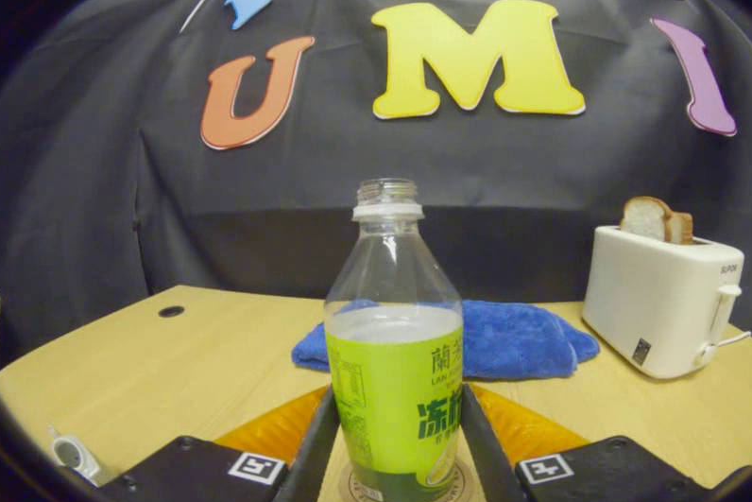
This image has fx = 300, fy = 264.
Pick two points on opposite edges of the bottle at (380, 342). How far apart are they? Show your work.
Actual size ≈ 5.3 cm
Edge pixels: (327, 342), (462, 342)
Size in the image = 462 − 327 = 135 px
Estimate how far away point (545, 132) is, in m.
0.386
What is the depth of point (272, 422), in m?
0.093
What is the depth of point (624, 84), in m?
0.317
